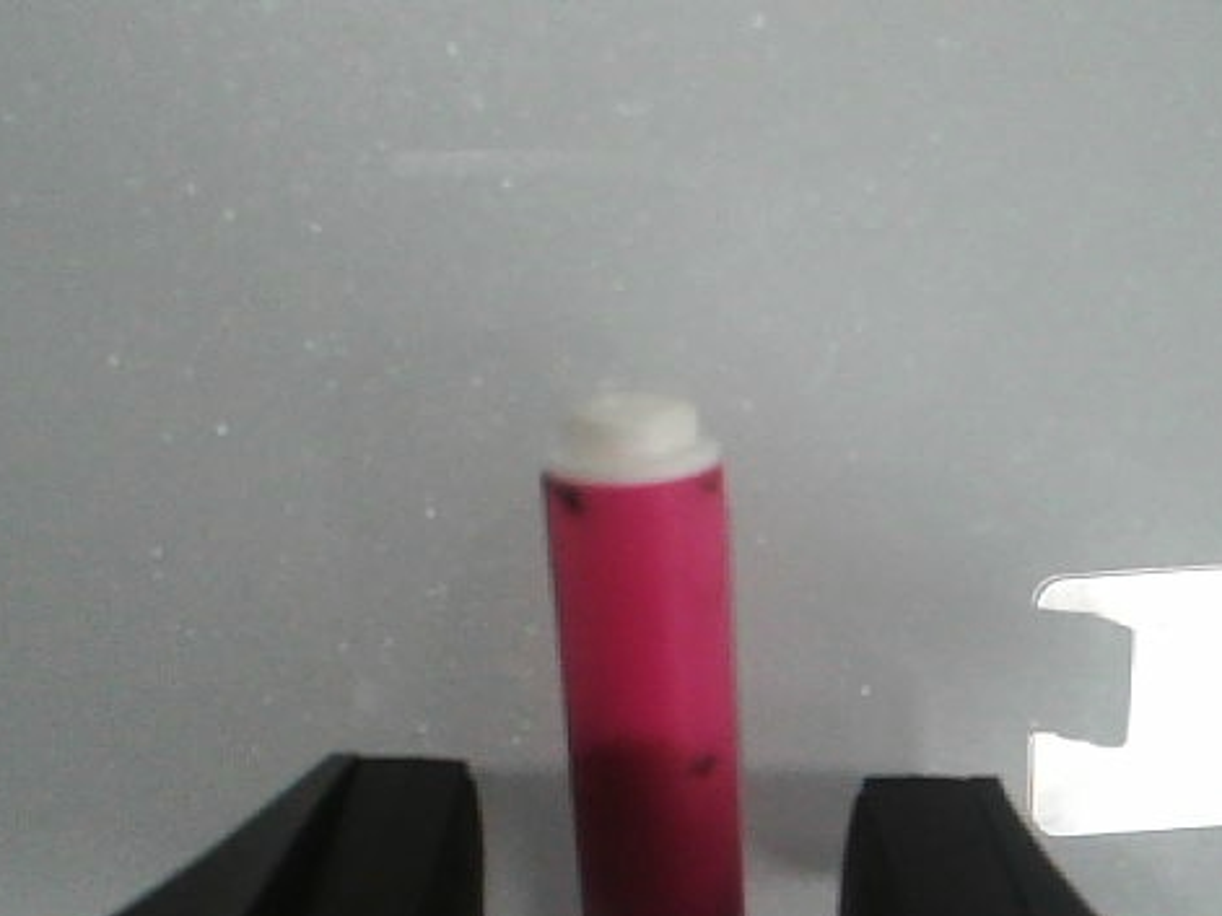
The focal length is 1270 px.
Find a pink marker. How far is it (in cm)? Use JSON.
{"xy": [636, 494], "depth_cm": 10.1}
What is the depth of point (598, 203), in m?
0.111
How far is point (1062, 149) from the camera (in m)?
0.112
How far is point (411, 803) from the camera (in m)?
0.106
